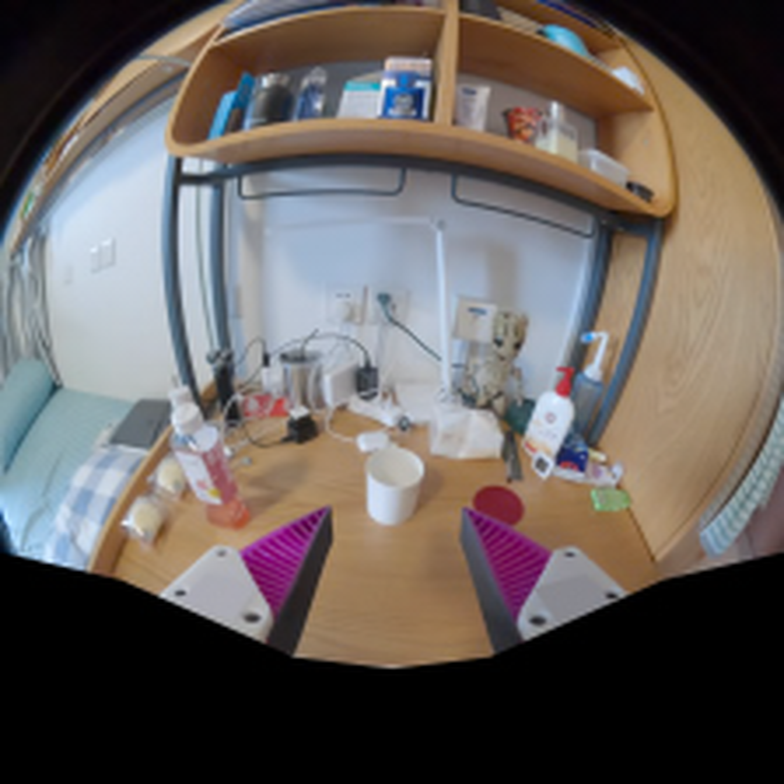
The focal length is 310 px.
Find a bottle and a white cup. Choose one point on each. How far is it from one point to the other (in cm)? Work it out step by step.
Bottle: at (197, 446), depth ≈ 29.2 cm
White cup: at (397, 474), depth ≈ 43.2 cm
Gap in the image plane ≈ 23.5 cm
Depth gap = 43.2 - 29.2 = 14.0 cm
Straight-line distance = sqrt(gap in the image plane^2 + depth gap^2) = sqrt(23.5^2 + 14.0^2) = 27.4 cm
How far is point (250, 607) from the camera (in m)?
0.06
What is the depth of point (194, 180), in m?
0.35
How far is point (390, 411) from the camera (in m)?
0.60
